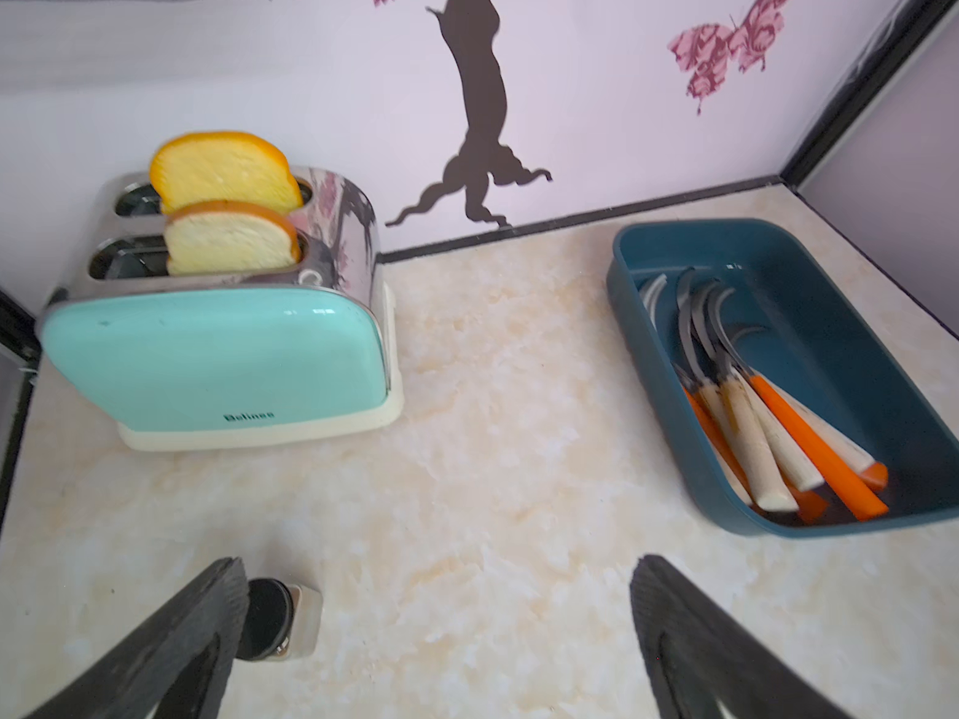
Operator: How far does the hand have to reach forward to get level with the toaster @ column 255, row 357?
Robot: 206 mm
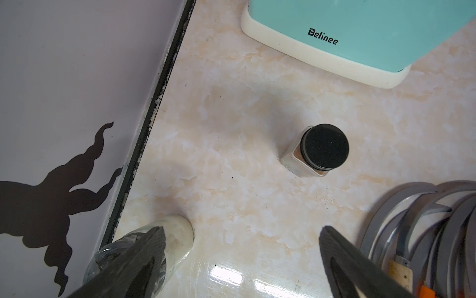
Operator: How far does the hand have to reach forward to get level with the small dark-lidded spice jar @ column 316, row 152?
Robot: 75 mm
